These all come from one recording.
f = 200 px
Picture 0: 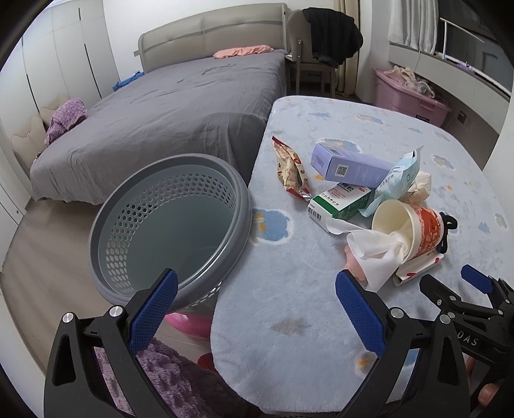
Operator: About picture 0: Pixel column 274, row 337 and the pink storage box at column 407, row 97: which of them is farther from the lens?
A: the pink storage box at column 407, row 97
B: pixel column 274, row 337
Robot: A: the pink storage box at column 407, row 97
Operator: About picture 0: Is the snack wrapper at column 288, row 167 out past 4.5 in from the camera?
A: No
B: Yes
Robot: B: Yes
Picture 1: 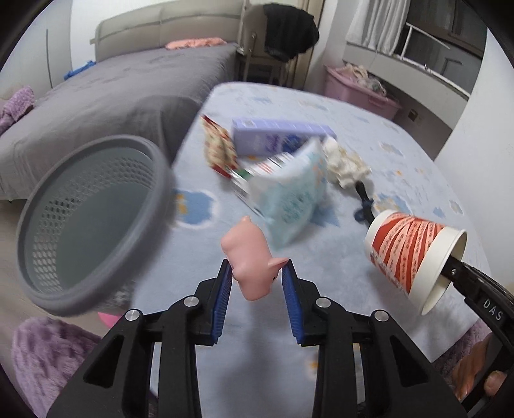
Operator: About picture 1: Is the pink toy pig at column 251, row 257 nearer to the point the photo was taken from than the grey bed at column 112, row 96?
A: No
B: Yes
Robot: B: Yes
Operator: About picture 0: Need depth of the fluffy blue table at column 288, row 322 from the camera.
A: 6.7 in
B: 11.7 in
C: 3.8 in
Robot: A: 6.7 in
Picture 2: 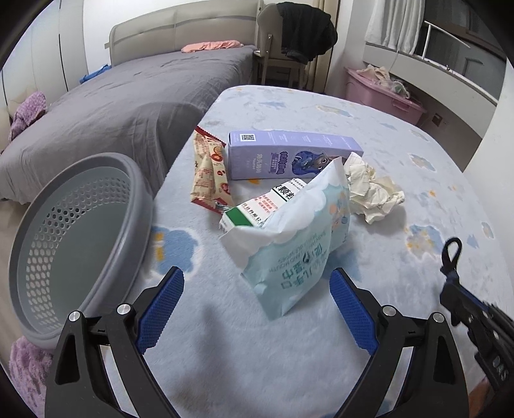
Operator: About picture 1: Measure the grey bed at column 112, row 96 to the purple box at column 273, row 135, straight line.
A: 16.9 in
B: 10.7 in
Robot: A: 16.9 in
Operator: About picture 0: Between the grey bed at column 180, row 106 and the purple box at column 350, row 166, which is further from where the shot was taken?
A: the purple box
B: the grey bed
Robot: B: the grey bed
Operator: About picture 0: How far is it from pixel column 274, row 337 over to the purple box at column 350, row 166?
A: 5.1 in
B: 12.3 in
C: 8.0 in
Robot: C: 8.0 in
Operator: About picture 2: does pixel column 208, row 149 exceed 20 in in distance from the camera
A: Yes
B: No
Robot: B: No
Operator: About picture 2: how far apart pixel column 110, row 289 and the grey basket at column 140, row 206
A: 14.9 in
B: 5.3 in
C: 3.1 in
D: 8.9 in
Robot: C: 3.1 in
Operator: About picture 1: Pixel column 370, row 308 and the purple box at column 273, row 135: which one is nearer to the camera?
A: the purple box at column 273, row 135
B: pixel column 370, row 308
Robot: B: pixel column 370, row 308
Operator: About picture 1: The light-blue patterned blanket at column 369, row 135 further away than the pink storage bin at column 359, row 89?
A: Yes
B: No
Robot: B: No
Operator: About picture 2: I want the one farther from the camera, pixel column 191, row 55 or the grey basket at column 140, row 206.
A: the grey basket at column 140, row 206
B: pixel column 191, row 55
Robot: B: pixel column 191, row 55
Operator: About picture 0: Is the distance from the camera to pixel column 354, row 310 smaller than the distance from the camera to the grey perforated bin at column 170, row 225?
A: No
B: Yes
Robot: B: Yes
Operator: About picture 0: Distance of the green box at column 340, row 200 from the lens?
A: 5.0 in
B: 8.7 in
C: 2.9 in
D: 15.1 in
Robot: B: 8.7 in
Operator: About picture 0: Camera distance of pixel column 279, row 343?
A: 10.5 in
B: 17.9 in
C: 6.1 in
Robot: C: 6.1 in
